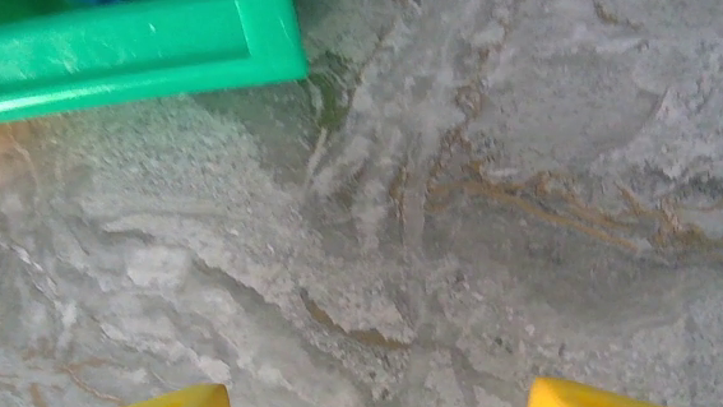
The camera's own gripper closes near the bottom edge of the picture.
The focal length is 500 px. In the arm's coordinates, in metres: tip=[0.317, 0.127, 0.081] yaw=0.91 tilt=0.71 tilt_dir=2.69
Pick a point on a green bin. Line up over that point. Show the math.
Green bin: pixel (131, 52)
Spot straight below the gripper: (415, 382)
Offset right in the picture ≈ -0.078 m
Offset up in the picture ≈ 0.099 m
Picture right, in the arm's axes = (cos(yaw), sin(yaw)) = (cos(0.91), sin(0.91)) = (0.614, 0.790)
Picture up, in the arm's axes = (-sin(yaw), cos(yaw)) = (-0.790, 0.614)
Move = offset right × picture right + offset up × picture up = -0.078 × (0.614, 0.790) + 0.099 × (-0.790, 0.614) = (-0.126, -0.001) m
Target = tip + move = (0.317, 0.127) + (-0.126, -0.001) = (0.191, 0.126) m
Length of the move = √((-0.126)² + (-0.001)²) = 0.126 m
Lined up to begin with (within 0.02 m)? 0.126 ≥ 0.02, so no
